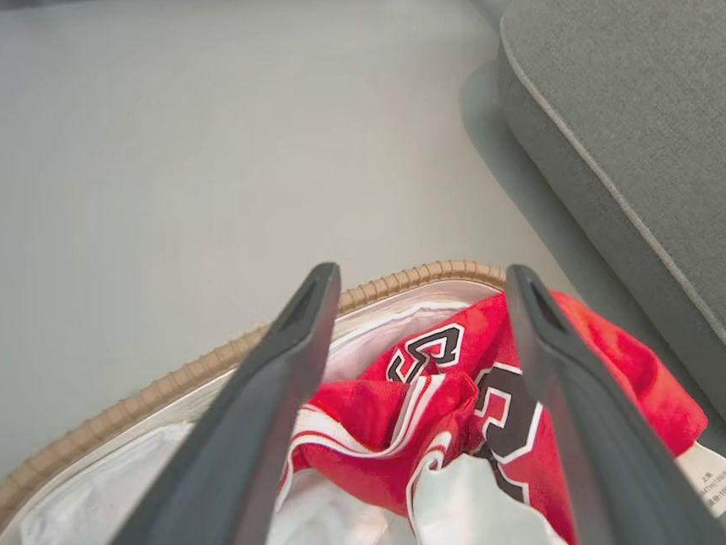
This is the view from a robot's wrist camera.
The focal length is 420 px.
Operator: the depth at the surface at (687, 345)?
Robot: 0.343 meters
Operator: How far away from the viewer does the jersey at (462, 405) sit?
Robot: 0.220 meters
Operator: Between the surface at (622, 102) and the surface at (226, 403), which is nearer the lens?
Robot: the surface at (226, 403)
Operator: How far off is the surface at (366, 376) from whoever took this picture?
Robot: 0.257 meters
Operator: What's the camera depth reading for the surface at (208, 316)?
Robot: 0.330 meters
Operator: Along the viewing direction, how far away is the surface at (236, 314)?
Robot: 0.335 meters
